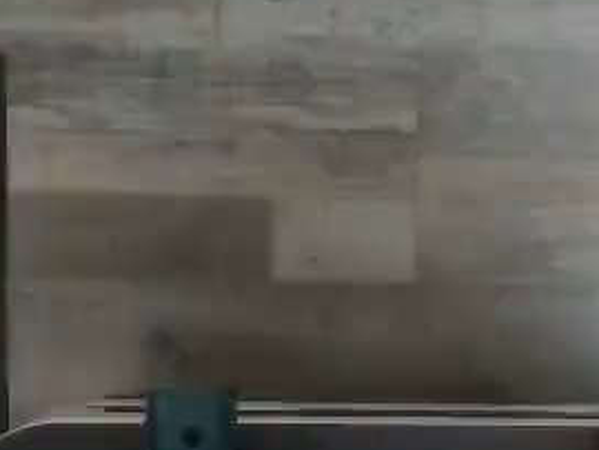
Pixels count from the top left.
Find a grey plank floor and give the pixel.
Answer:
495,111
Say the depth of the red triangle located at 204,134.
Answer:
not found
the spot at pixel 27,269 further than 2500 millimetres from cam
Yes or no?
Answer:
no
